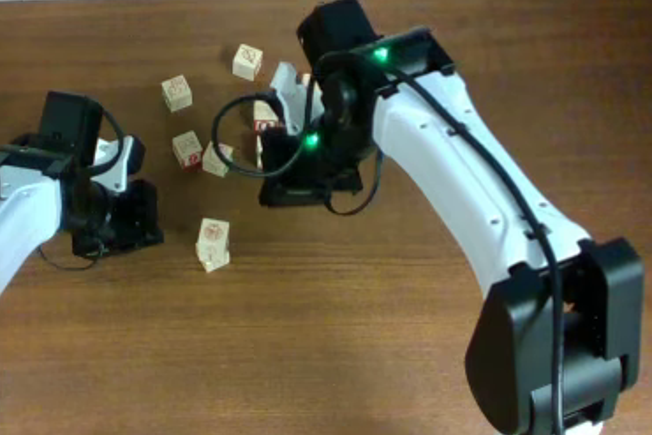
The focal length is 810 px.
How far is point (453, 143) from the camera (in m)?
0.56
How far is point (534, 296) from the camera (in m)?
0.48
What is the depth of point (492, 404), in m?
0.55
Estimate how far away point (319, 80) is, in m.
0.72
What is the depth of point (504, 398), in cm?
52.3
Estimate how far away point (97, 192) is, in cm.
79.6
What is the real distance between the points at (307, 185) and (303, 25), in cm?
14.6
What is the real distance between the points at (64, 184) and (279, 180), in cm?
19.6
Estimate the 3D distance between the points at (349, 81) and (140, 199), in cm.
29.4
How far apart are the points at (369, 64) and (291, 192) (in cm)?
17.4
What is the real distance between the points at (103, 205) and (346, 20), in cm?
29.3
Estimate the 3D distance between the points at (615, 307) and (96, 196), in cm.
47.6
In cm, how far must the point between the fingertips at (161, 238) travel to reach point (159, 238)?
1.3
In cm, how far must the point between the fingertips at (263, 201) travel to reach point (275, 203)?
4.1
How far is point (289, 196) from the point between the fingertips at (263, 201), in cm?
9.5
